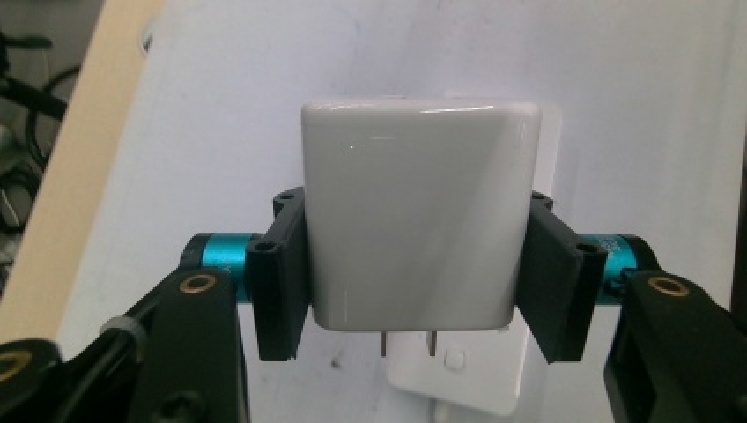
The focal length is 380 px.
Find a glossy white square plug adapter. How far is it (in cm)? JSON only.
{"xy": [418, 164], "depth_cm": 8.3}
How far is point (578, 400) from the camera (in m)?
0.257
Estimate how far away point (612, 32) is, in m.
0.310
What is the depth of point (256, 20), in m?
0.364
